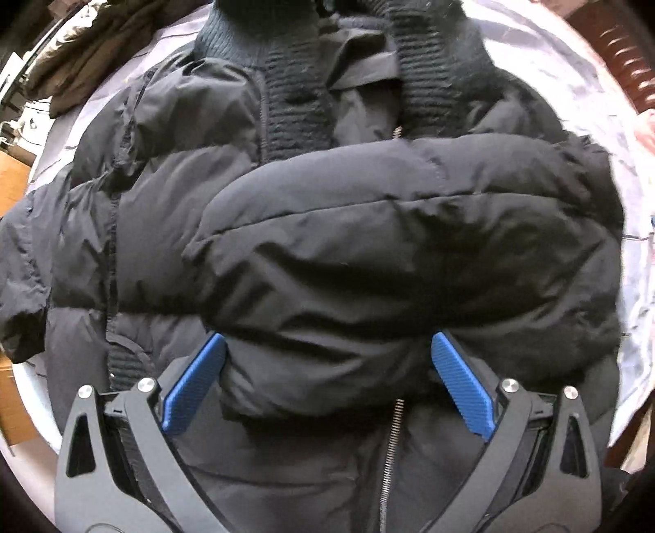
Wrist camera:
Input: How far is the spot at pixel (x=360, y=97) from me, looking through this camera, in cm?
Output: 16.0 cm
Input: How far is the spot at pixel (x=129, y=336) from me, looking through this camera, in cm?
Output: 12.7 cm
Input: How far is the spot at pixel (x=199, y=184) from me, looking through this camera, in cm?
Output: 13.8 cm
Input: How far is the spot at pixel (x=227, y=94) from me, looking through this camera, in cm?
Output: 13.9 cm
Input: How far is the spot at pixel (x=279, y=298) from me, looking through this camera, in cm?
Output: 10.0 cm
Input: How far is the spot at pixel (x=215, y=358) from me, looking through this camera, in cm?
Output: 10.1 cm
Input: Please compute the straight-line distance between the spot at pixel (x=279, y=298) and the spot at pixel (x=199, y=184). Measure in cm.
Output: 9.6 cm
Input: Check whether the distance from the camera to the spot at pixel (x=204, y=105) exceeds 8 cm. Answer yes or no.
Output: yes
